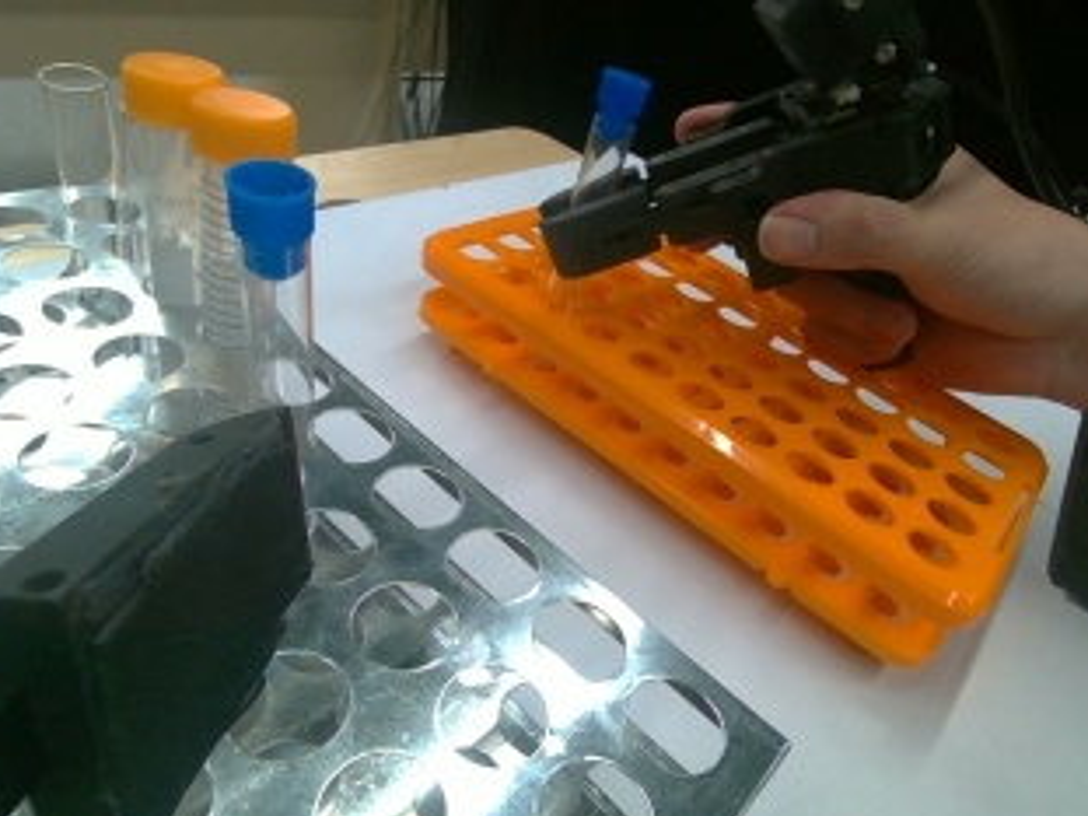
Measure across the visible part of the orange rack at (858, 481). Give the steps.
Real span ~ 24.2 cm
Opposite edges: (467, 225), (1003, 582)
Span in pixels = sqrt((1003 - 467)**2 + (582 - 225)**2) = 644 px
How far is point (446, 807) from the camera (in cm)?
11.4
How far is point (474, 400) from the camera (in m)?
0.312
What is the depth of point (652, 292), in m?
0.319
